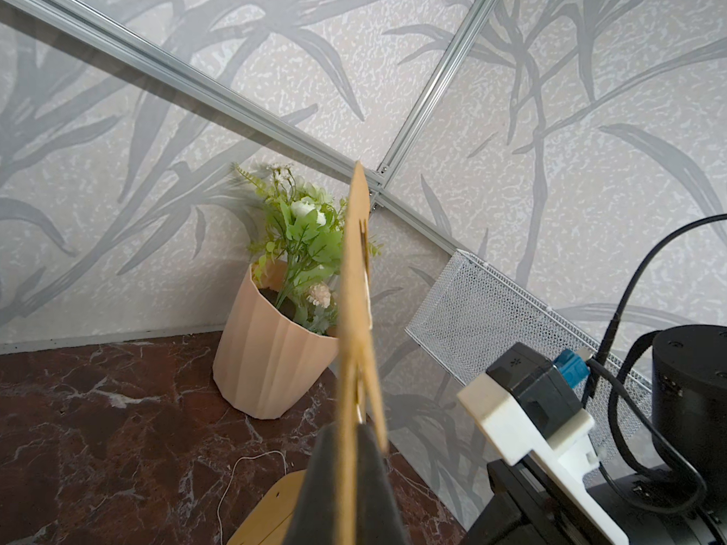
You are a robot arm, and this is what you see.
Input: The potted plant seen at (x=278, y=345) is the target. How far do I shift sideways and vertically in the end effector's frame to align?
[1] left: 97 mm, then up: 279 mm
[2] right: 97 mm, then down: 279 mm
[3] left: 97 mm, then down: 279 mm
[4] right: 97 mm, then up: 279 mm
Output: 3
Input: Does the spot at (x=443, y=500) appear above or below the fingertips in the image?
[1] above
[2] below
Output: 2
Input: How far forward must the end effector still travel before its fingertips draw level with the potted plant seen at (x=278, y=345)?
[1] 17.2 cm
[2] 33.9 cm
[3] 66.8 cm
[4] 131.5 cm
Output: 2
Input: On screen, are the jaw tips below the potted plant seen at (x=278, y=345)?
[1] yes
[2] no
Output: 1
